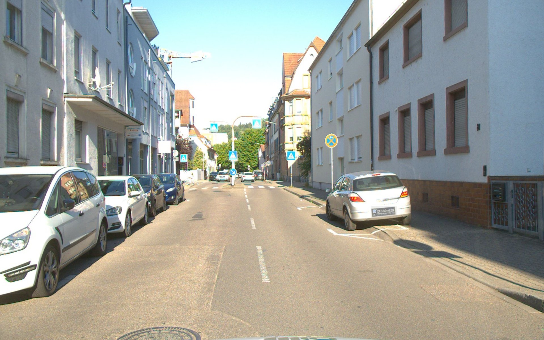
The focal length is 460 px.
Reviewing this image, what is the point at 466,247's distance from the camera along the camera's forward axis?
9268mm

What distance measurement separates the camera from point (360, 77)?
76.6 feet

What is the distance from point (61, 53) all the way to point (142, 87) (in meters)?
16.1

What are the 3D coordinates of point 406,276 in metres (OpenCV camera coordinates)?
(1.94, 1.55, 6.80)

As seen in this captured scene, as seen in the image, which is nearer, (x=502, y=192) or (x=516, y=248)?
(x=516, y=248)

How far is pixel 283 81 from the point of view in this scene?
65521 mm

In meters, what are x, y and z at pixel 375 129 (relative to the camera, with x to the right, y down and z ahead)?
(4.42, -1.59, 20.39)

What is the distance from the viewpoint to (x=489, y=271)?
7.15 meters

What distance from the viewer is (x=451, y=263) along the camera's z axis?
7.75 meters

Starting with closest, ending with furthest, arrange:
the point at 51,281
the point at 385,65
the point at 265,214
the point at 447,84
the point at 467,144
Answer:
1. the point at 51,281
2. the point at 467,144
3. the point at 447,84
4. the point at 265,214
5. the point at 385,65

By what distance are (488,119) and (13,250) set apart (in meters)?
10.4

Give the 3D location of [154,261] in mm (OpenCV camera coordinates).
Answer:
(-2134, 1571, 7981)

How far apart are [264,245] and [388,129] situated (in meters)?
11.2

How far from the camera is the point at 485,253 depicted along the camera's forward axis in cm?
854

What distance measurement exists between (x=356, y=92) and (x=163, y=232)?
610 inches

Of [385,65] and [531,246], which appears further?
[385,65]

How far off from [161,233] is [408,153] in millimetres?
9279

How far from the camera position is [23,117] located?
1397 centimetres

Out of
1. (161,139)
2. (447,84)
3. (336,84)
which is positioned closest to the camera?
(447,84)

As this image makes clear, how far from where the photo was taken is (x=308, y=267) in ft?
24.4

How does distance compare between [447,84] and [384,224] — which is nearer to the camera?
[384,224]

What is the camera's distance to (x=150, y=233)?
11.8 metres

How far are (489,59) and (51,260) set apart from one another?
1032 centimetres
